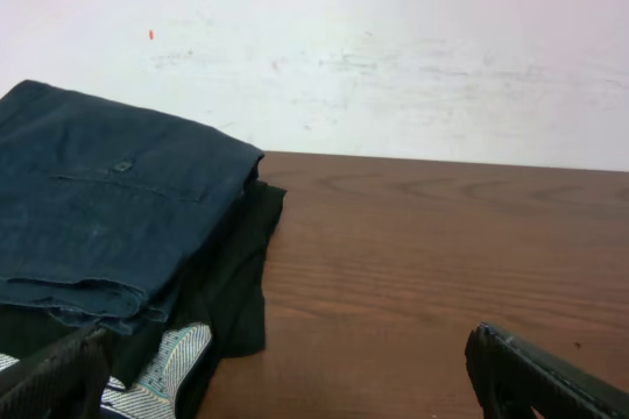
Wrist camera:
fingers to the dark-blue garment at pixel (x=77, y=190) forward along the tool axis (inches): 7.0
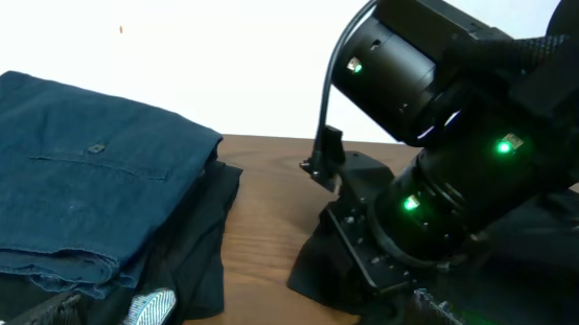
fingers to the dark-blue garment at pixel (x=58, y=167) forward along the tool axis (inches): 7.1
